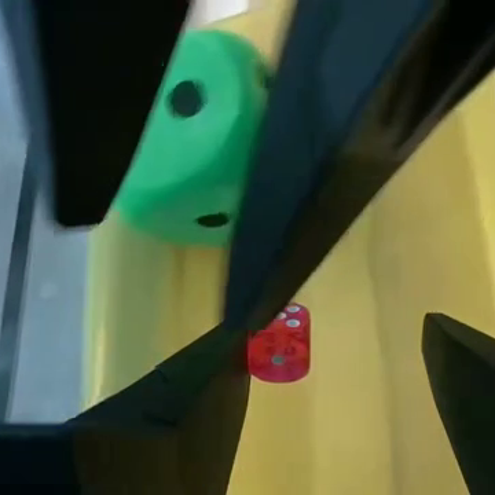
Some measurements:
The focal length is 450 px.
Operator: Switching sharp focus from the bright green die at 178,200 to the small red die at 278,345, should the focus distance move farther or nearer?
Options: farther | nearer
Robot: nearer
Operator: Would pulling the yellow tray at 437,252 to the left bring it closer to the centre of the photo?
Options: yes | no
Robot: yes
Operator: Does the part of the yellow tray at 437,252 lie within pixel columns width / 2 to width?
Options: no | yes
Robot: yes
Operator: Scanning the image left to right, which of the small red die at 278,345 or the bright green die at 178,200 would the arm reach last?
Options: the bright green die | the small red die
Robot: the small red die
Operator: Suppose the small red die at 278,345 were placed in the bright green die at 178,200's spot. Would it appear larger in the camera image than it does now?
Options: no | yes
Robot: no
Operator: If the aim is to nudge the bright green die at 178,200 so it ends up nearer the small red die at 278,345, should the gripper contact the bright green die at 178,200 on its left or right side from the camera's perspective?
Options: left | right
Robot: left
